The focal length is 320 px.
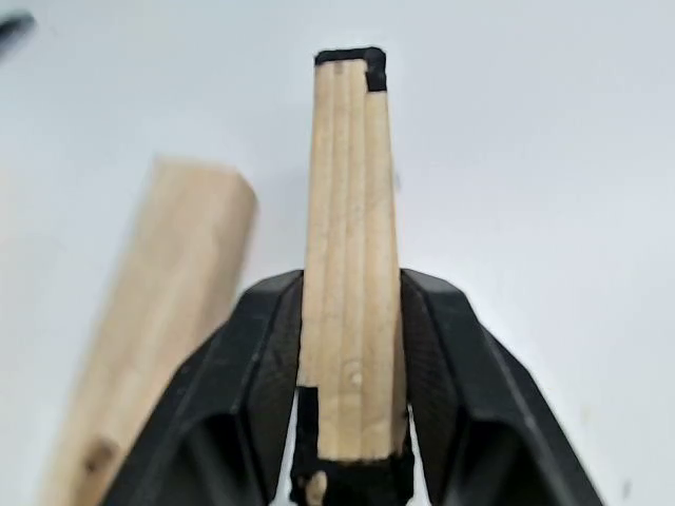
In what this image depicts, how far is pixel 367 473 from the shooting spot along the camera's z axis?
73 mm

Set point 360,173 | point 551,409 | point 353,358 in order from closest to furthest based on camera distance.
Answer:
point 551,409, point 353,358, point 360,173

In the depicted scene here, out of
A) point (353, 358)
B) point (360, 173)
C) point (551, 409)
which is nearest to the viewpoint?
point (551, 409)

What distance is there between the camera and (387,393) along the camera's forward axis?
7.9cm

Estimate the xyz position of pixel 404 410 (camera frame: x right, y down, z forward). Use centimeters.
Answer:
(1.5, 3.5, 7.9)

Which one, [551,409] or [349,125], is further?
[349,125]

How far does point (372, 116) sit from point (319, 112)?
0.79 inches

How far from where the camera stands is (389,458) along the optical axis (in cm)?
7.4

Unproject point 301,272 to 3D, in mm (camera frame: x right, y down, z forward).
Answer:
(-12, 1, 94)

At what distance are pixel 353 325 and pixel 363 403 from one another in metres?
0.019

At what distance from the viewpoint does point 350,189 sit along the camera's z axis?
106 millimetres

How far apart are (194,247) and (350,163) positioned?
7.1 cm

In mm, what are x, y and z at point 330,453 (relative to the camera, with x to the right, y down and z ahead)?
(-3, 44, 75)

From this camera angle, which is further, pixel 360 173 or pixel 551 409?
pixel 360 173

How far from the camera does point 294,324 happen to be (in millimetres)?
82

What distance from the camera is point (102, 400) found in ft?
0.353

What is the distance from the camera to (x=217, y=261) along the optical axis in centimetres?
13.2

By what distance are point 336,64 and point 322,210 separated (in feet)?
0.216

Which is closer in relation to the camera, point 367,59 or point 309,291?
point 309,291

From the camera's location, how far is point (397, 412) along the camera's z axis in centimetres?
7.8

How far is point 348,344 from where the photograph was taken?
0.083m

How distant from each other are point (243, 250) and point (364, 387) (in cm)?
9.8

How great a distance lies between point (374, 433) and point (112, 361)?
0.097 meters
